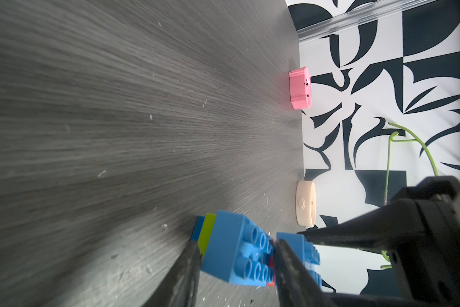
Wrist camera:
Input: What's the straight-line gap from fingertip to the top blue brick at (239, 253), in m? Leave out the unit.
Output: 0.013
